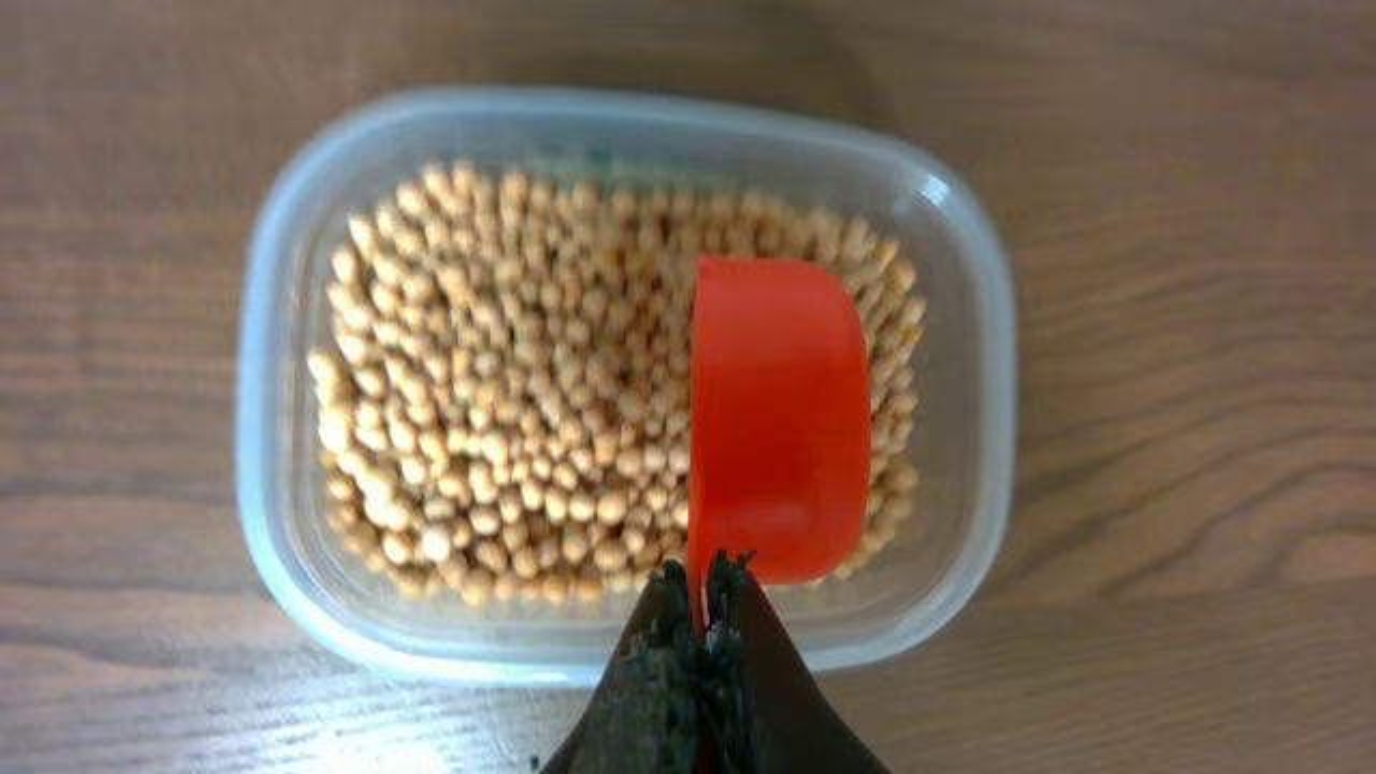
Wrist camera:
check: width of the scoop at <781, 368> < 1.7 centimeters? nope
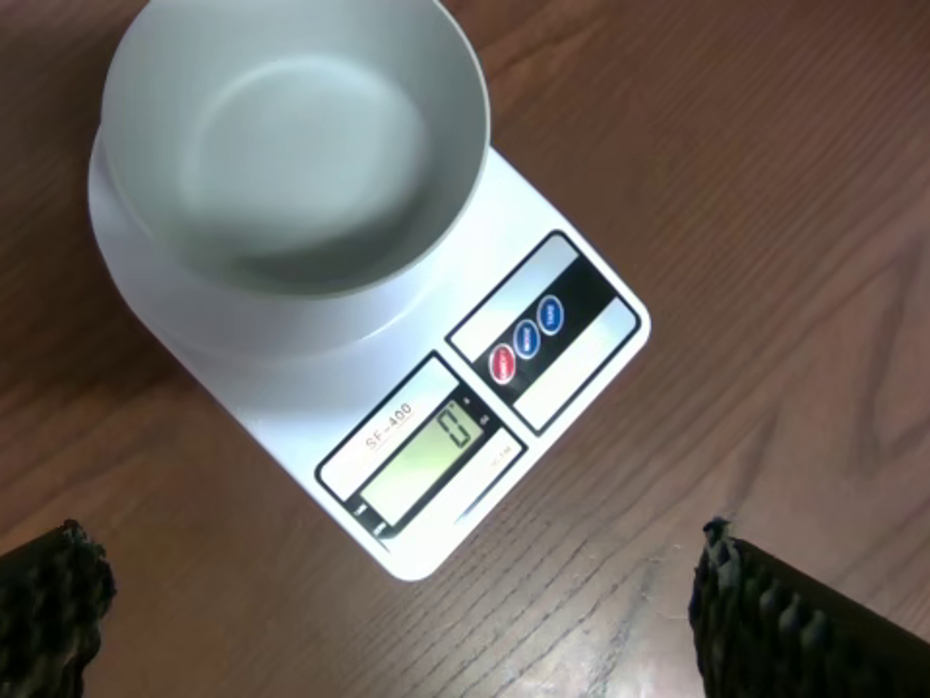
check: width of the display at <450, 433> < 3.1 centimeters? yep
